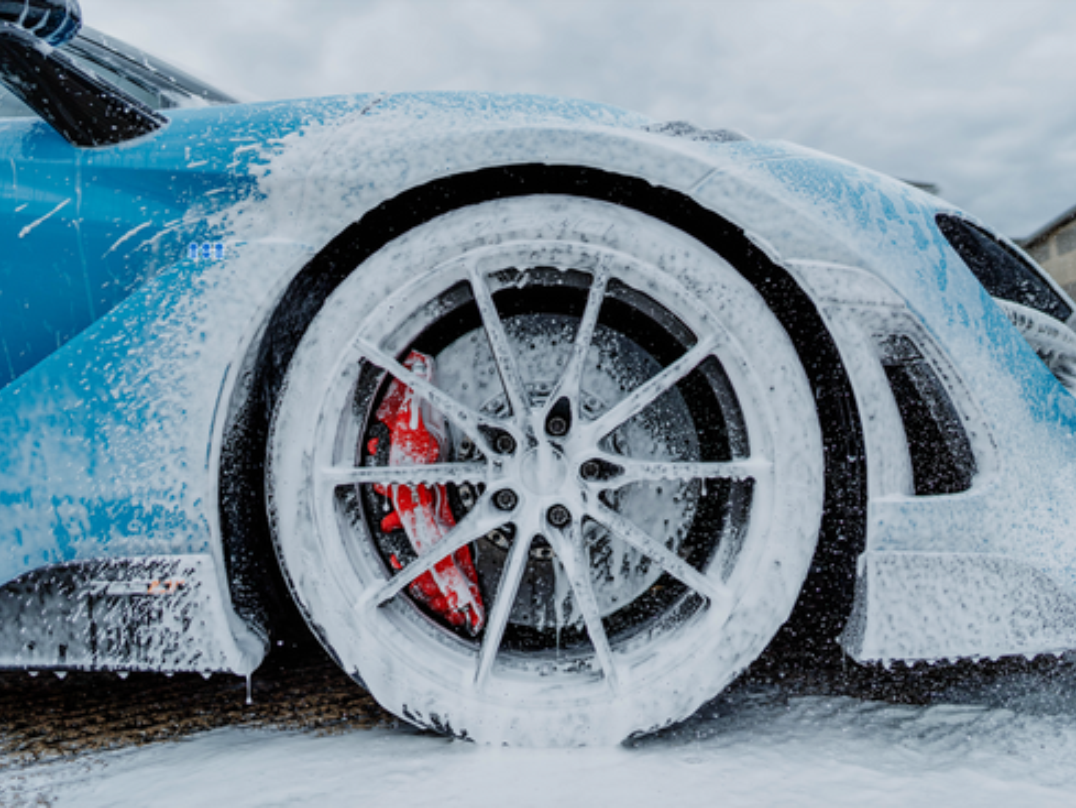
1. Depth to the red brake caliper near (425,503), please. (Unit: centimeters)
112.9 cm.
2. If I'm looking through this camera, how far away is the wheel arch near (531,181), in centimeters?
107.6 cm.
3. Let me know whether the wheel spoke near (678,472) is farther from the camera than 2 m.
No.
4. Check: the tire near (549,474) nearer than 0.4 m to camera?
No.
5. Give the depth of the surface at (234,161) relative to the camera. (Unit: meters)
1.051 m.
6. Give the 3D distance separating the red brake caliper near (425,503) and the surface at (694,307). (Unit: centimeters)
42.7 cm.
